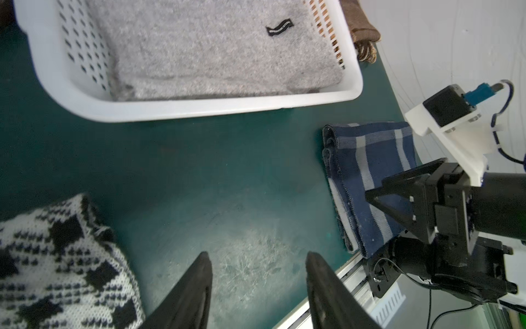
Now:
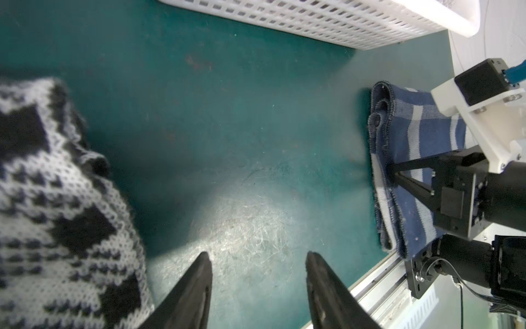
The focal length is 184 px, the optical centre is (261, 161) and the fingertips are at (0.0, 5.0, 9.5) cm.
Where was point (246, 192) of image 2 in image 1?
[211, 232]
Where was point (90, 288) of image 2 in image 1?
[106, 309]
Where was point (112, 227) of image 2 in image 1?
[116, 271]
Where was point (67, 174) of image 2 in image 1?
[92, 247]
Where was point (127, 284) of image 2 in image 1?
[127, 305]
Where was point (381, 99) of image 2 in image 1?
[329, 137]
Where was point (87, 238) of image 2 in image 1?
[103, 279]
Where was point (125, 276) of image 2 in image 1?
[126, 300]
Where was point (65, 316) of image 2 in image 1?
[92, 327]
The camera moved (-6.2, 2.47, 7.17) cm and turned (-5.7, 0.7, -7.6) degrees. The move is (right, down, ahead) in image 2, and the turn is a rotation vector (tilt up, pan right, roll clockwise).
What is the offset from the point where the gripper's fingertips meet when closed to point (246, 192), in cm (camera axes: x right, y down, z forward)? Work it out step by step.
Match in image 1: (211, 232)
Lens distortion: small
With the camera's turn undone = (211, 232) rotated by (5.7, -0.7, 7.6) degrees = (203, 205)
Shift in x = 203 - 246 = -43 px
Pixels from centre = 203 - 261 = -58 px
Depth = (focal length × move right - pixels from centre × move ahead) / shift = (184 × (-6.2) - (-58) × 7.17) / (-43) = (-1140.8 - (-415.86)) / (-43) = -724.94 / (-43) = 16.9 cm
Right of the camera = (x - centre x) × depth / focal length = (246 - 261) × 16.9 / 184 = -1.4 cm
Down from the camera = (y - centre y) × depth / focal length = (192 - 161) × 16.9 / 184 = 2.8 cm
Offset = (right, down, depth) - fingertips = (-1.4, 2.8, 16.9) - (0.0, 5.0, 9.5) = (-1.4, -2.2, 7.4) cm
If I closed now, would that point be between the fingertips? no
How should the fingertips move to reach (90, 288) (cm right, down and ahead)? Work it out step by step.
Match in image 1: (106, 309)
Lens distortion: small, but non-square pixels can throw off triangulation
Estimated depth ≈ 8.4 cm
Right of the camera ≈ -7.9 cm
Down from the camera ≈ 5.5 cm
Offset = (right, down, depth) - fingertips = (-7.9, 5.5, 8.4) - (0.0, 5.0, 9.5) = (-7.9, 0.5, -1.1) cm
If I closed now, would that point be between the fingertips? no
